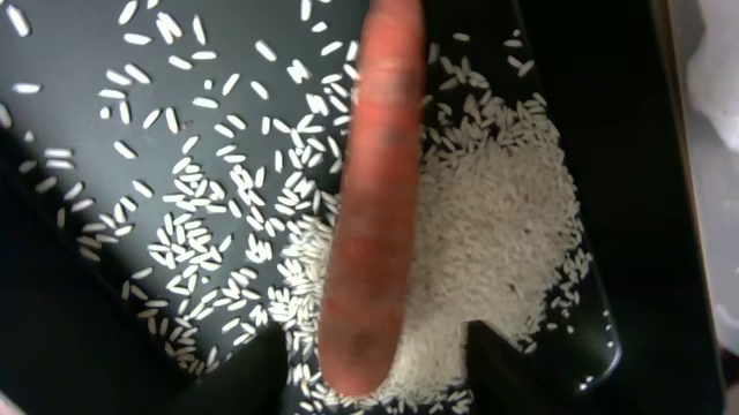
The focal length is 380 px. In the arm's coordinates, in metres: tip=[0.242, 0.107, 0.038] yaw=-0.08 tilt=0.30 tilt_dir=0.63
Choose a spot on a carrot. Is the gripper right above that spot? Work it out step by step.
Carrot: pixel (367, 188)
Spot straight below the gripper: (340, 266)
Error right in the image ≈ 0.005 m
Error up in the image ≈ 0.034 m
Image right, in the arm's axes = (cos(yaw), sin(yaw)) = (cos(-0.08), sin(-0.08)) = (0.997, -0.080)
Image up, in the arm's axes = (-sin(yaw), cos(yaw)) = (0.080, 0.997)
Move = error right × image right + error up × image up = 0.005 × (0.997, -0.080) + 0.034 × (0.080, 0.997) = (0.008, 0.033) m
New position = tip + move = (0.242, 0.107) + (0.008, 0.033) = (0.250, 0.140) m
Length of the move = √(0.008² + 0.033²) = 0.034 m
Lined up (within 0.02 m)? 0.034 ≥ 0.02, so no
